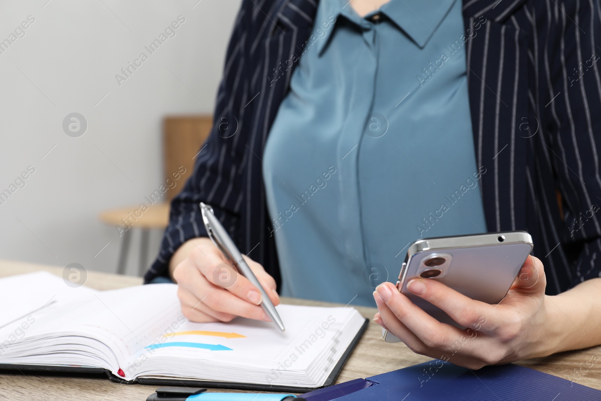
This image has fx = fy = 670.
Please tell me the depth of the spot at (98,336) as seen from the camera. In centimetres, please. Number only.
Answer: 48.6
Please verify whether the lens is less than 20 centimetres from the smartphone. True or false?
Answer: False.
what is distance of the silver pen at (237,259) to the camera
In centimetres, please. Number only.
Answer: 53.5
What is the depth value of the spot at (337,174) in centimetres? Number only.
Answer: 68.1
